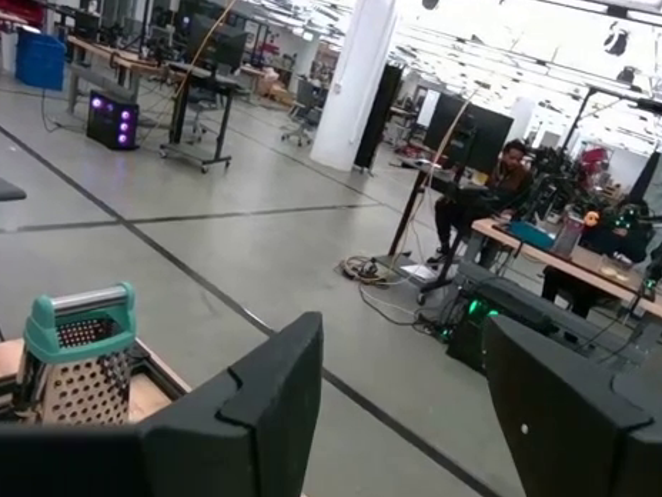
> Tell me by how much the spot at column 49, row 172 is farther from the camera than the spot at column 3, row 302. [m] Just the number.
1.66
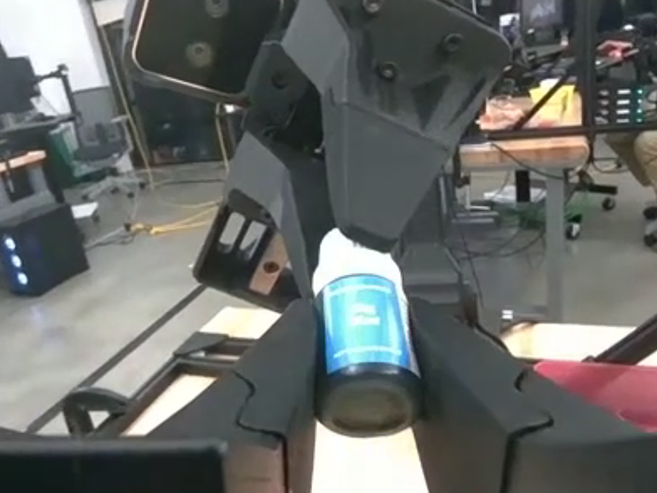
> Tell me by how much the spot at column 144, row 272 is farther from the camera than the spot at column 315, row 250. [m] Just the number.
3.90
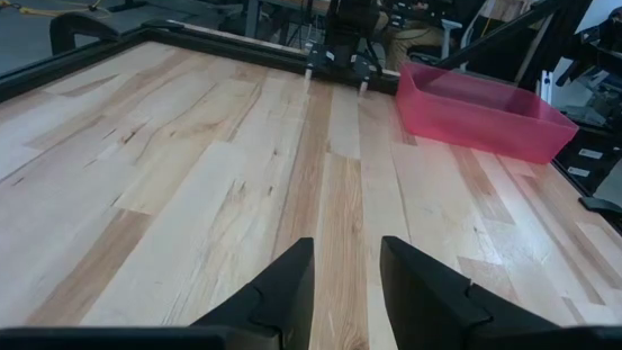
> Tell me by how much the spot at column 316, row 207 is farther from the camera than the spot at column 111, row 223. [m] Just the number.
0.07
